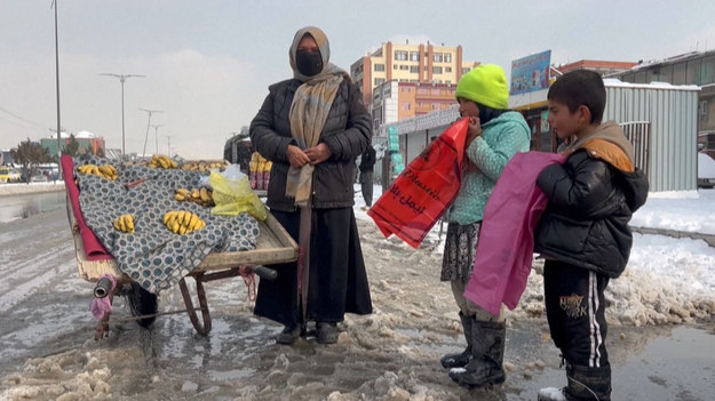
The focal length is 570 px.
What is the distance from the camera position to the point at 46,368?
11.3ft

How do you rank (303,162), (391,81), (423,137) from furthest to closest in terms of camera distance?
(391,81)
(423,137)
(303,162)

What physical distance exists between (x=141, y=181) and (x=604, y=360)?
314cm

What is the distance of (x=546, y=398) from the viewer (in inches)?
110

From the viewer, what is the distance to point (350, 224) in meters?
4.09

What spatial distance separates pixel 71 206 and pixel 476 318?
2.52 m

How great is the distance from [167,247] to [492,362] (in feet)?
6.37

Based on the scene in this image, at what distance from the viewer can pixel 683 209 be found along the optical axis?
11.2 meters

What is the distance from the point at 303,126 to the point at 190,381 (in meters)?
1.77

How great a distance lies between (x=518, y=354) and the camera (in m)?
3.74

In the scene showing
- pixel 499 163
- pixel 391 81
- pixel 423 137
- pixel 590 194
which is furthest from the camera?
pixel 391 81

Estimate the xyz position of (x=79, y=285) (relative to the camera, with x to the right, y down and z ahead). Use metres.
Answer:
(-3.08, 0.94, 6.34)

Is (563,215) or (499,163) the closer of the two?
(563,215)

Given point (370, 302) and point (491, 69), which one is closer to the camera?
point (491, 69)

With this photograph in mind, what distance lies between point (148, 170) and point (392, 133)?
56.0 feet

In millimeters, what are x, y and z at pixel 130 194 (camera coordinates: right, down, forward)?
(-1505, -38, 3805)

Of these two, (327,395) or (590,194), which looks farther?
(327,395)

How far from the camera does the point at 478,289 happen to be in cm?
269

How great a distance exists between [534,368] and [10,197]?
108ft

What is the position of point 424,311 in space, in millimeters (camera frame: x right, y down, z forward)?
(580, 953, 4918)

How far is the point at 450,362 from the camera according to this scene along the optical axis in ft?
11.2

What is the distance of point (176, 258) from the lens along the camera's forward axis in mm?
3252

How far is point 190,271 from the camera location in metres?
3.26
